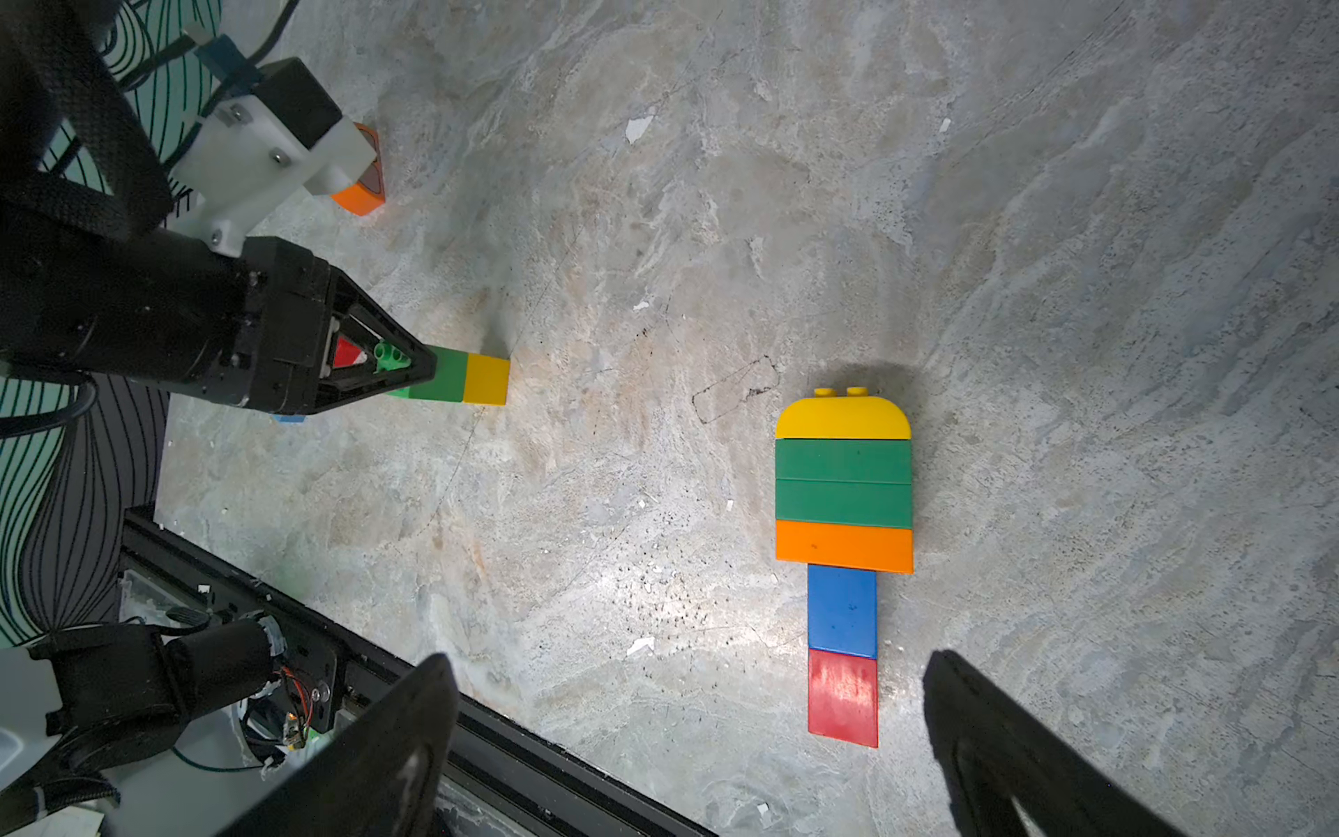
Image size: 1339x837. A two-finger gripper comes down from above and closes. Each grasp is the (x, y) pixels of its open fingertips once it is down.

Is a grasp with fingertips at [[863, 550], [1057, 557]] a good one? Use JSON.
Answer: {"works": false, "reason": "finger_hits_object"}

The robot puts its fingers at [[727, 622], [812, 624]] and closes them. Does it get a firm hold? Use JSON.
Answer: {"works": false, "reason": "finger_hits_object"}

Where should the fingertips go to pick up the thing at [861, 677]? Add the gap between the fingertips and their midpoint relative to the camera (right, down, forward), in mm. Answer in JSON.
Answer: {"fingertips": [[765, 544], [932, 558]], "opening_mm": 84, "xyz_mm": [87, 68, 251]}

